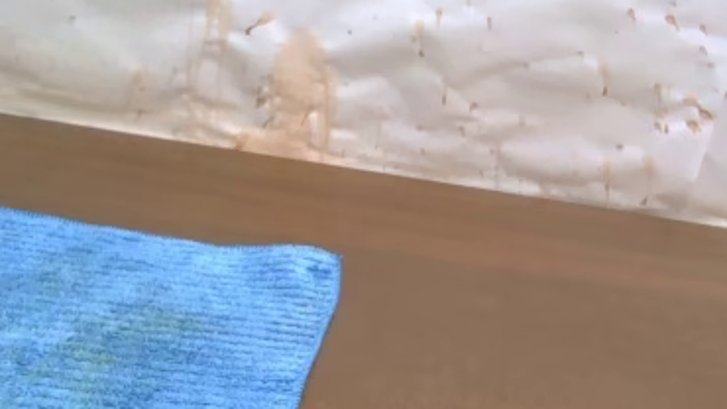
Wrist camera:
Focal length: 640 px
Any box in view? no
Find the pale papered wall. Give the pixel, then the depth in cm. (476,32), 57 centimetres
Measure the straight-line distance from the cloth near (46,388) to point (417,205). No need to be exact. Tell me briefly. About 33 centimetres apart.
